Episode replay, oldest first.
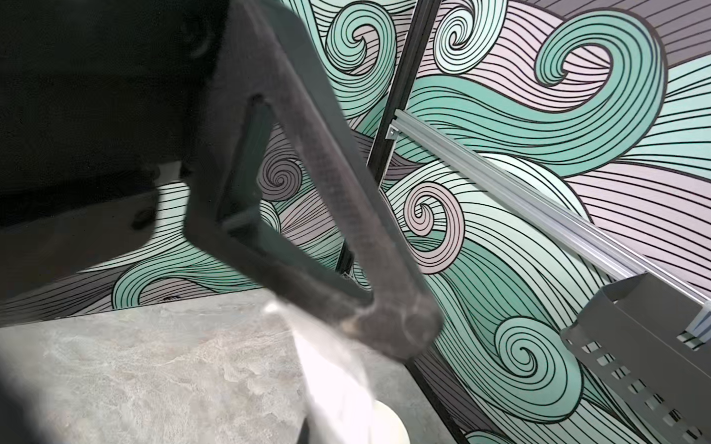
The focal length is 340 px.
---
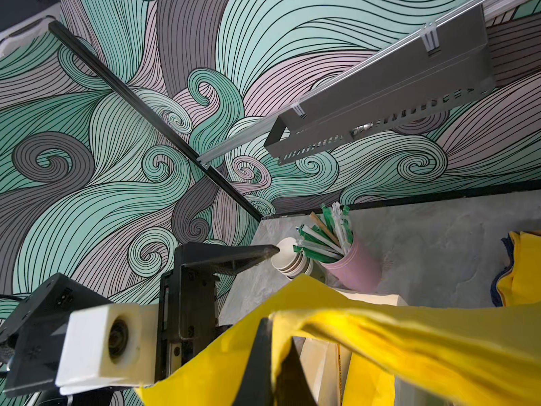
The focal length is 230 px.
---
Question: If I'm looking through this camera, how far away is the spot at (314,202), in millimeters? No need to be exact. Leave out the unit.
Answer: 903

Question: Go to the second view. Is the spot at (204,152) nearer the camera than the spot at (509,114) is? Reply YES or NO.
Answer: NO.

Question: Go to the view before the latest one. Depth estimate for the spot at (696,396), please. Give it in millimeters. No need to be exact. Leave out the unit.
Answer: 268

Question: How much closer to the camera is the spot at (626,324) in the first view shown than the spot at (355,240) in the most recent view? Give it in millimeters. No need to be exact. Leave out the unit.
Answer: 208

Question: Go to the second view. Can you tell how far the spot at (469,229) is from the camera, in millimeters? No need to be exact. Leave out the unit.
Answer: 515

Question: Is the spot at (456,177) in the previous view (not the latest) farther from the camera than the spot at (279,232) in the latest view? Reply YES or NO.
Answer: NO.

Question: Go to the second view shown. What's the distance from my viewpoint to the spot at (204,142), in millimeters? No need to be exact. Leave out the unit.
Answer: 874

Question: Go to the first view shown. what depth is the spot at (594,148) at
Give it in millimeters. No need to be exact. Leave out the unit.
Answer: 462

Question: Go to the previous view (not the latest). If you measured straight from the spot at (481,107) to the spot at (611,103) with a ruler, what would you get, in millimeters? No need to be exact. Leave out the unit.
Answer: 177

